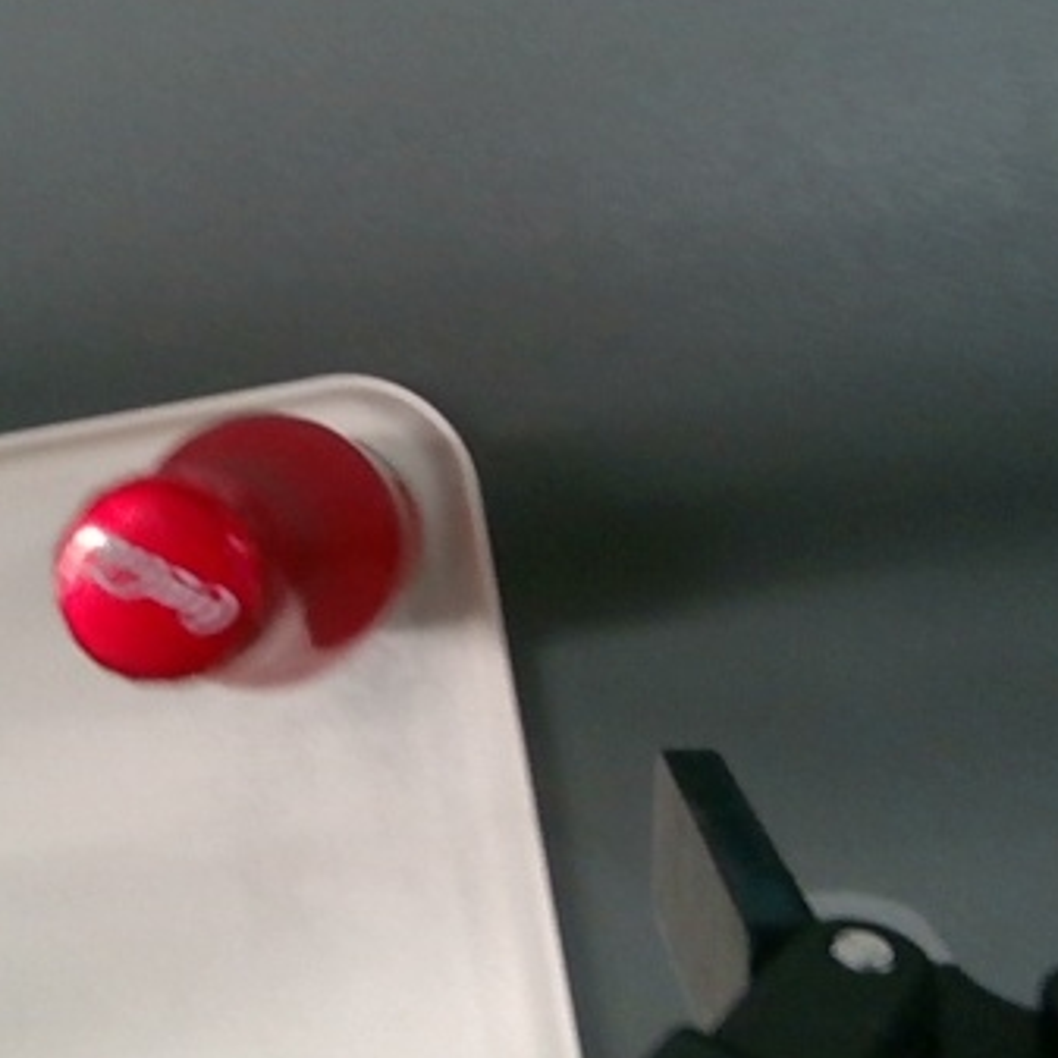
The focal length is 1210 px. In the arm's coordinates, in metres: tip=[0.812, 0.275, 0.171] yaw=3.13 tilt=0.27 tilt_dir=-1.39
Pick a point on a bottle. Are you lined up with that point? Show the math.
Bottle: at (240, 563)
Spot straight below the gripper: (367, 643)
Offset right in the picture ≈ -0.006 m
Offset up in the picture ≈ 0.027 m
Picture right, in the arm's axes = (cos(yaw), sin(yaw)) = (cos(3.13), sin(3.13)) = (-1.000, 0.012)
Picture up, in the arm's axes = (-sin(yaw), cos(yaw)) = (-0.012, -1.000)
Move = offset right × picture right + offset up × picture up = -0.006 × (-1.000, 0.012) + 0.027 × (-0.012, -1.000) = (0.006, -0.027) m
Target = tip + move = (0.812, 0.275) + (0.006, -0.027) = (0.818, 0.248) m
Length of the move = √(0.006² + (-0.027)²) = 0.028 m
Lined up (within 0.02 m)? 0.028 ≥ 0.02, so no
